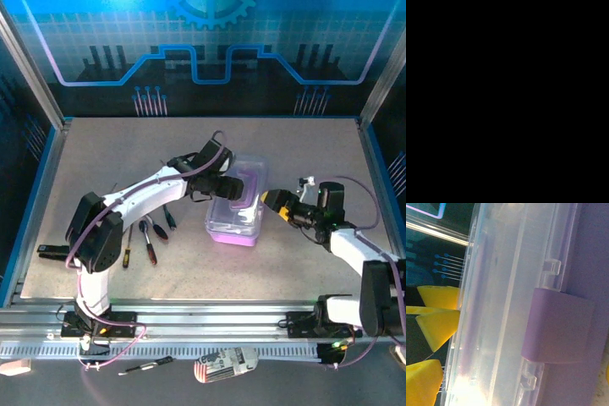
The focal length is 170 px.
sideways offset of the purple latch at (558, 325) from fingertips: right 22 mm
TCP vertical move in camera frame for the purple latch at (558, 325): up
end effector to the purple latch at (558, 325) axial: 20 mm
